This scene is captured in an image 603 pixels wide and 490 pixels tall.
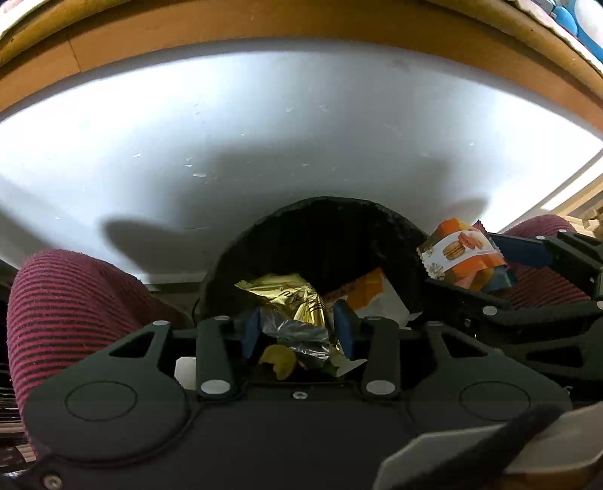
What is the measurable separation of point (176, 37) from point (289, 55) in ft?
0.27

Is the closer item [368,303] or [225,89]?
[225,89]

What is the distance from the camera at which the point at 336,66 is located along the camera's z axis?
18.4 cm

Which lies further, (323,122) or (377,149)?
(377,149)

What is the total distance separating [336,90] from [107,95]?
0.619ft

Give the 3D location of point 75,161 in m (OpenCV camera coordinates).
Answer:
(-0.238, -0.081, 0.220)

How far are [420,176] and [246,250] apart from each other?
23.0 cm

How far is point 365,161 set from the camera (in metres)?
0.29

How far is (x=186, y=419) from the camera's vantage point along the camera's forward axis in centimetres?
4.6

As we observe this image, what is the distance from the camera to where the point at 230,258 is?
28.1 cm

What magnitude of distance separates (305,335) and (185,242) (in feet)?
1.12

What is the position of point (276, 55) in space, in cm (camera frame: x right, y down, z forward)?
(-1.7, -13.0, 17.0)

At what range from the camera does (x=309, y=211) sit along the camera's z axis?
1.030ft

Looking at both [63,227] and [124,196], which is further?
[63,227]

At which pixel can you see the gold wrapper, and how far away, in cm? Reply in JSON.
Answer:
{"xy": [290, 301], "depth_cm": 14.6}

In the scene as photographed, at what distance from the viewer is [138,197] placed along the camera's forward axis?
0.982 ft

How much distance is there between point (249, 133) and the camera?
0.24m

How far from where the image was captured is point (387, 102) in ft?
0.72
